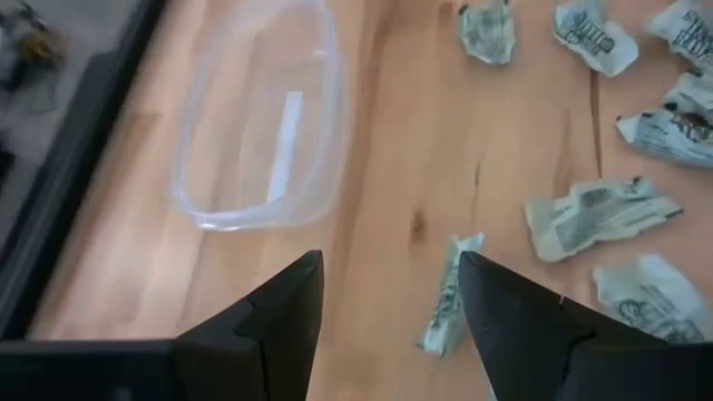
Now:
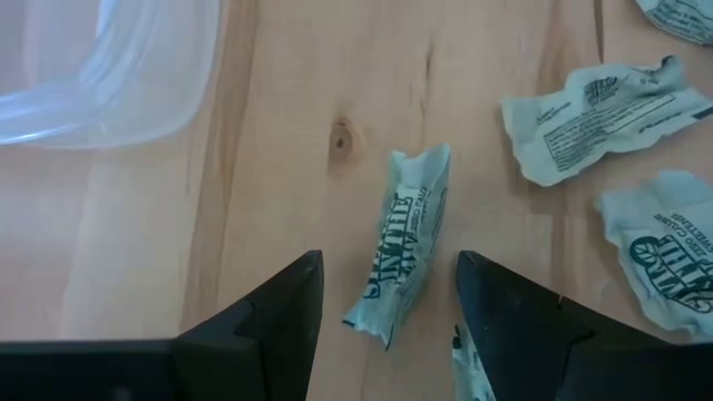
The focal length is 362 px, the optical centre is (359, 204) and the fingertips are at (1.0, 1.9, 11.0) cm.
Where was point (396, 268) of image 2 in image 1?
[449, 309]
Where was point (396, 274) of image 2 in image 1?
[449, 313]
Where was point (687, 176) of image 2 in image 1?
[657, 259]
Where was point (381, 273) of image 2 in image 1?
[440, 312]
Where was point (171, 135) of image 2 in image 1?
[315, 220]
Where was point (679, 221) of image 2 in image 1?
[653, 290]
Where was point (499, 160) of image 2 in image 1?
[524, 243]
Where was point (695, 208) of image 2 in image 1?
[663, 282]
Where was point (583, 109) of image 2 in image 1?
[582, 210]
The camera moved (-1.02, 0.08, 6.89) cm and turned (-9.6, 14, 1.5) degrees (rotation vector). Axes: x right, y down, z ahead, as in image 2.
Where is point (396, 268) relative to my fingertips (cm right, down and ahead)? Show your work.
Match in image 1: (449, 309)
Lens distortion: small
Without the rotation = (449, 309) rotated by (9.6, -14, -1.5) degrees = (359, 242)
Parallax in x = 359 - 396 = -37 px
Pixels from centre = 359 - 359 = 0 px
Depth = (focal length * move right - pixels from centre * move ahead) / parallax = (362 * (-1.02) - 0 * 6.89) / (-37) = (-369.24 - 0) / (-37) = -369.24 / (-37) = 10.0 cm
Right of the camera = (x - centre x) * depth / focal length = (396 - 359) * 10.0 / 362 = 1.0 cm
Down from the camera = (y - centre y) * depth / focal length = (268 - 204) * 10.0 / 362 = 1.8 cm
Offset = (right, down, depth) - fingertips = (1.0, 1.8, 10.0) - (1.0, 1.9, 11.0) = (0.0, -0.1, -1.0) cm
Between the fingers? yes
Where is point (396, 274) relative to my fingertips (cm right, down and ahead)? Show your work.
Match in image 1: (449, 313)
Lens distortion: small
Without the rotation = (449, 313) rotated by (9.6, -14, -1.5) degrees = (359, 246)
Parallax in x = 359 - 396 = -37 px
Pixels from centre = 359 - 359 = 0 px
Depth = (focal length * move right - pixels from centre * move ahead) / parallax = (362 * (-1.02) - 0 * 6.89) / (-37) = (-369.24 - 0) / (-37) = -369.24 / (-37) = 10.0 cm
Right of the camera = (x - centre x) * depth / focal length = (396 - 359) * 10.0 / 362 = 1.0 cm
Down from the camera = (y - centre y) * depth / focal length = (274 - 204) * 10.0 / 362 = 1.9 cm
Offset = (right, down, depth) - fingertips = (1.0, 1.9, 10.0) - (1.0, 1.9, 11.0) = (0.0, 0.0, -1.0) cm
Between the fingers? yes
